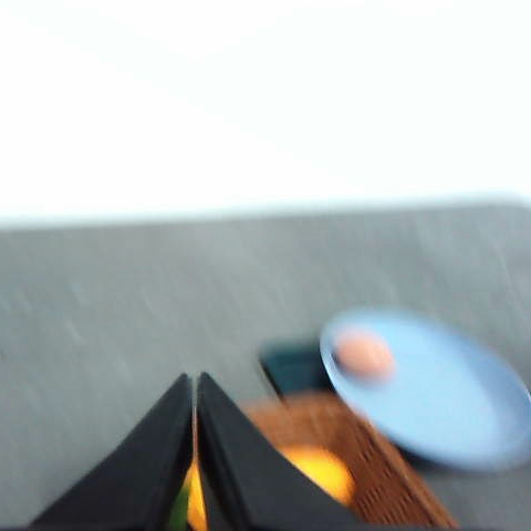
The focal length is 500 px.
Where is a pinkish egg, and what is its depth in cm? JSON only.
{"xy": [362, 351], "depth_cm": 50.5}
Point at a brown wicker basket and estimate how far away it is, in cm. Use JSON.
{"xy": [392, 495], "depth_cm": 36.8}
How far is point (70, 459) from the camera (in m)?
0.415
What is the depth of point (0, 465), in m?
0.403
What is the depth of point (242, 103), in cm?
79.0
